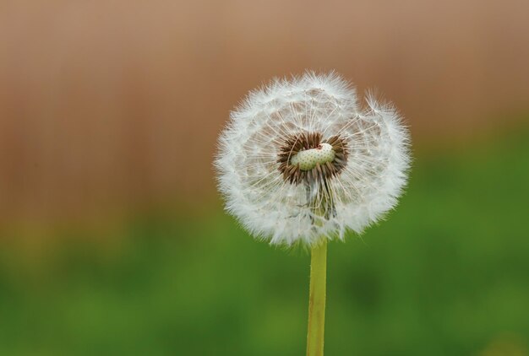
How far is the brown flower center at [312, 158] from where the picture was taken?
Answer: 23.6 centimeters.
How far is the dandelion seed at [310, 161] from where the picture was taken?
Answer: 23.6 centimeters.
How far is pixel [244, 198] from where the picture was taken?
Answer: 25.1 centimeters.
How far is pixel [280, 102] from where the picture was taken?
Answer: 26.1 centimeters.
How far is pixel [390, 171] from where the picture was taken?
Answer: 24.5 centimeters.
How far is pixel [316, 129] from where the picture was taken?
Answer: 24.8 centimeters.
